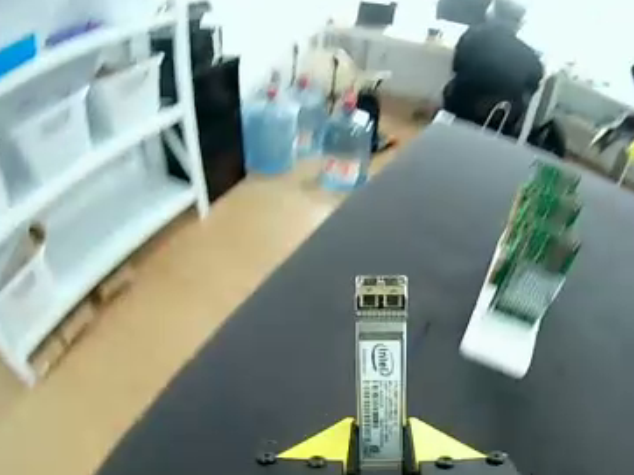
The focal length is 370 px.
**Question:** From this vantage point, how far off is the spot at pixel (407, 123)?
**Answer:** Its depth is about 2817 mm.

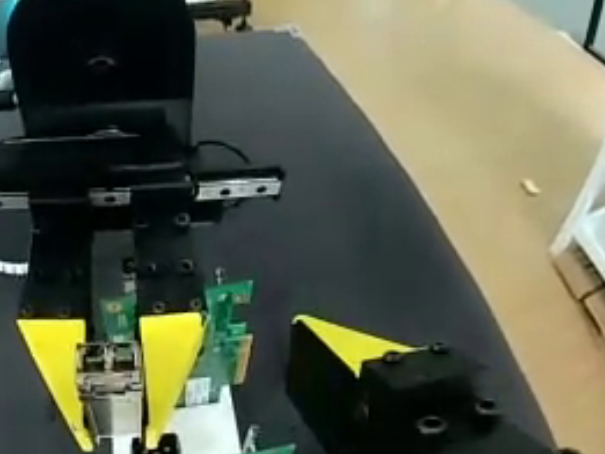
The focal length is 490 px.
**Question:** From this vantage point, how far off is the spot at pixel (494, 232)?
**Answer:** Its depth is about 1553 mm.

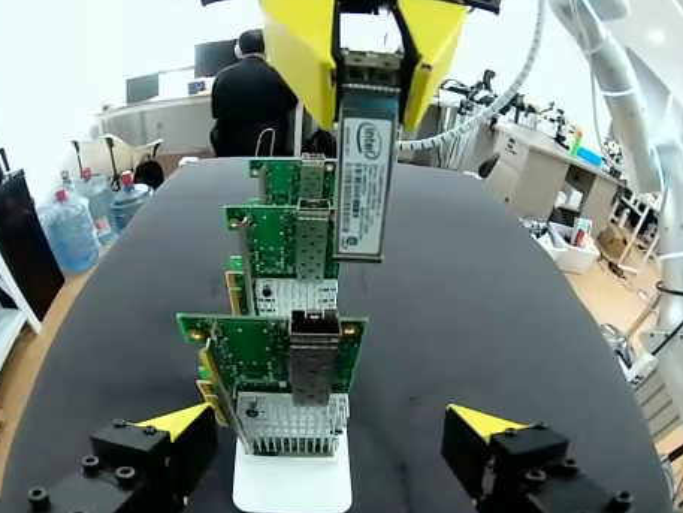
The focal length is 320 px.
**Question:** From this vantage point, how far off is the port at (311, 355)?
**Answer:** Its depth is about 97 mm.

